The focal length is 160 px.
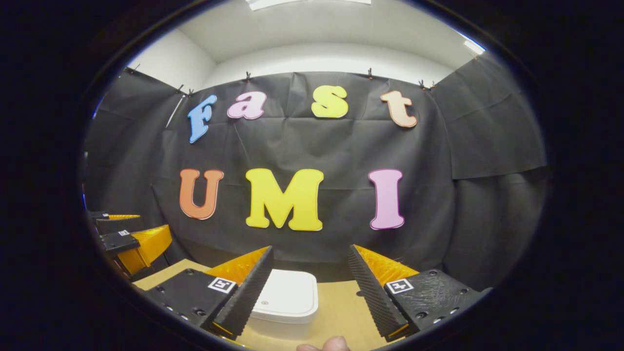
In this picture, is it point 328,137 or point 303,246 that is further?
point 328,137

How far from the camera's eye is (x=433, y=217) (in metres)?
0.590

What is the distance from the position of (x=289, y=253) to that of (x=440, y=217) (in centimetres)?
77.4

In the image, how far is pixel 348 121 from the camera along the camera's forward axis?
0.710 meters

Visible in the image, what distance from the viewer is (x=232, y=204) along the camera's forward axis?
2.115ft

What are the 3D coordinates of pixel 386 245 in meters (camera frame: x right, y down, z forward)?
(0.341, 0.340, 0.610)

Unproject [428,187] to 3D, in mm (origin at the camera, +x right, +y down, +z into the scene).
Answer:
(566, 35, 611)

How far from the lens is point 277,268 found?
0.596 m

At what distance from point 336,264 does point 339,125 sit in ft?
2.449

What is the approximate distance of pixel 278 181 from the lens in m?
0.665

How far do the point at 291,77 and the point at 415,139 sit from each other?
0.842 metres

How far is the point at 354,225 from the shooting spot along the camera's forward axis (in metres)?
0.623

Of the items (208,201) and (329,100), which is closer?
(208,201)

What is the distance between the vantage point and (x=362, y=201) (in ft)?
2.088

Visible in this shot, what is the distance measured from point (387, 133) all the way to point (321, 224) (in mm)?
582

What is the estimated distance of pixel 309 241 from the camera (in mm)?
620

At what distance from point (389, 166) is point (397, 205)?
0.658ft

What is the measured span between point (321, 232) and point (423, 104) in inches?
41.20

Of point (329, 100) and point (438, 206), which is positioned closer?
point (438, 206)

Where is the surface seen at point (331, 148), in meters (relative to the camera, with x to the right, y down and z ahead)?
(0.080, -0.171, 0.696)

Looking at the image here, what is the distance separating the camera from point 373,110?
707mm
